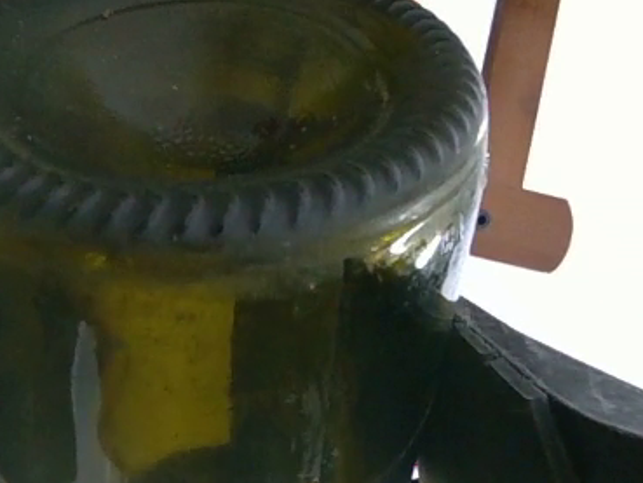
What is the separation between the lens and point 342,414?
0.090 metres

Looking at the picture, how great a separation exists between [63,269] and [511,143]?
0.790 ft

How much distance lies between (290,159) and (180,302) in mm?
26

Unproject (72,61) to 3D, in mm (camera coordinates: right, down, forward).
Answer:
(-33, -24, 96)

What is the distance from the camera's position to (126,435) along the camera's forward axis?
8.3 cm

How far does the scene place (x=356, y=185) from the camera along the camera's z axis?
79 mm

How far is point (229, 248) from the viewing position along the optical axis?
7.2 centimetres

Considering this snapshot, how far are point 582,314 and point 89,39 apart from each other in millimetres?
810

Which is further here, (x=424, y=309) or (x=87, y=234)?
(x=424, y=309)

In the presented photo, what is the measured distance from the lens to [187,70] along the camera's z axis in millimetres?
99

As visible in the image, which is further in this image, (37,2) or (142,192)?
(37,2)

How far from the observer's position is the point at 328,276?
7.7cm

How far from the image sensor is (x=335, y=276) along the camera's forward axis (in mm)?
77

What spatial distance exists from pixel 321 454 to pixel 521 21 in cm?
24.4

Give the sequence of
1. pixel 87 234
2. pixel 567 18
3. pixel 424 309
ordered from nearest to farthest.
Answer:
pixel 87 234 < pixel 424 309 < pixel 567 18

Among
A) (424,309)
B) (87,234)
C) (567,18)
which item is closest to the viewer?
(87,234)

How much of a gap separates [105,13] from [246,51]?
0.070 feet

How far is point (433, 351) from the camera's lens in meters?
0.104

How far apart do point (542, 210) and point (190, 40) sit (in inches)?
8.28

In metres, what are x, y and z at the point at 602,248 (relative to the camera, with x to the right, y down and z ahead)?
(0.296, 0.006, 0.860)

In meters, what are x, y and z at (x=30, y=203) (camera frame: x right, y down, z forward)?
(-0.030, -0.004, 0.073)

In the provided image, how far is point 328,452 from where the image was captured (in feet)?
0.303

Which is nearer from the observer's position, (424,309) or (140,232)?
(140,232)
